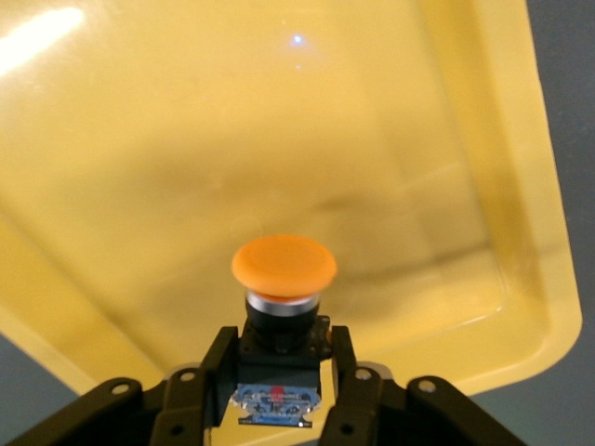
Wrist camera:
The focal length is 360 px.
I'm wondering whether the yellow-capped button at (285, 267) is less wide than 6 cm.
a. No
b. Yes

b

